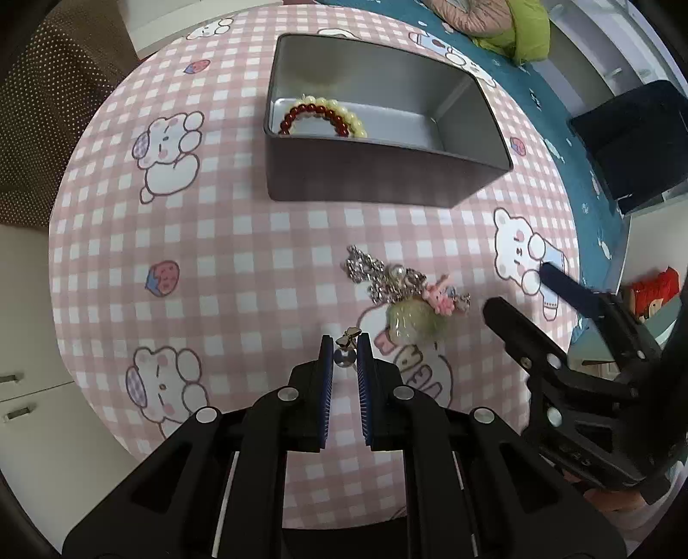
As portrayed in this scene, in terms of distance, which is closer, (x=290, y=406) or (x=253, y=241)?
(x=290, y=406)

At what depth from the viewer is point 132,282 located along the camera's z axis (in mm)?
131

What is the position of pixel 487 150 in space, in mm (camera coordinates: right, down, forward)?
(97, -86, 146)

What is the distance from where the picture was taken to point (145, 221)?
13.7 cm

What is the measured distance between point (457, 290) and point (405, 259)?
0.048m

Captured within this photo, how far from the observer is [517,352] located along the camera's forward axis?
0.097 metres

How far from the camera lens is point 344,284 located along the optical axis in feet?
0.536

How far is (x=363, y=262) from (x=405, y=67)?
0.482 feet

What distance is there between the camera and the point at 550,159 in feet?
0.820

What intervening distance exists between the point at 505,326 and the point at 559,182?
289mm

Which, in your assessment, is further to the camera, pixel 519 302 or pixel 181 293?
pixel 519 302

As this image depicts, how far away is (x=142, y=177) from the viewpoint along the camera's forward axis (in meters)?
0.139

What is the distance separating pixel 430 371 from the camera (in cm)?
16.9

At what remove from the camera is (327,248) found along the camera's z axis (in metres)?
0.164

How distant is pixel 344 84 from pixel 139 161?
165mm

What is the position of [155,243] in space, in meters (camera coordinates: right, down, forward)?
(-0.122, -0.022, 0.138)

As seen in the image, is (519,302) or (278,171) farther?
(519,302)

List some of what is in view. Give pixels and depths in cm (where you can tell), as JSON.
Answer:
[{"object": "pink checked tablecloth", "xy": [215, 267], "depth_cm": 14.6}, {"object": "white cabinet", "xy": [26, 344]}, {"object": "pearl", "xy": [346, 349], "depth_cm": 12.9}, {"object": "grey metal tin", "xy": [387, 181], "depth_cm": 14.5}]
